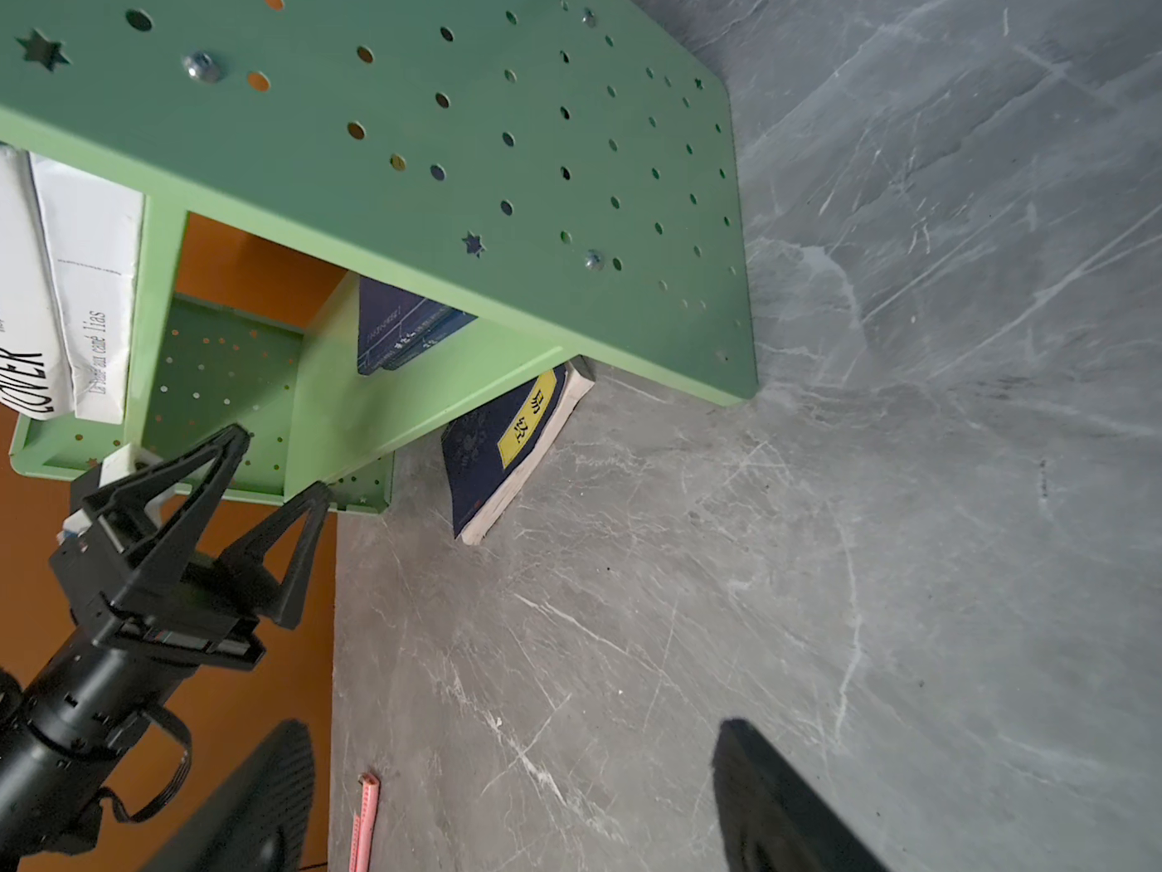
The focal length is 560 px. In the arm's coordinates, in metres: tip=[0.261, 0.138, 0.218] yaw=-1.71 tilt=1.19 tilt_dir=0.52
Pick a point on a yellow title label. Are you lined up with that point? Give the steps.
Yellow title label: at (508, 455)
Spot straight below the gripper: (979, 692)
Gap right in the image: about -0.280 m
Gap up in the image: about 0.157 m
Image right, in the arm's axes = (cos(yaw), sin(yaw)) = (cos(-1.71), sin(-1.71)) = (-0.139, -0.990)
Image up, in the arm's axes = (-sin(yaw), cos(yaw)) = (0.990, -0.139)
Move = gap right * image right + gap up * image up = -0.280 * (-0.139, -0.990) + 0.157 * (0.990, -0.139) = (0.194, 0.255) m
Target = tip + move = (0.261, 0.138) + (0.194, 0.255) = (0.455, 0.393) m
Length of the move = sqrt(0.194^2 + 0.255^2) = 0.320 m
Lined up (within 0.02 m)? 0.320 >= 0.02, so no
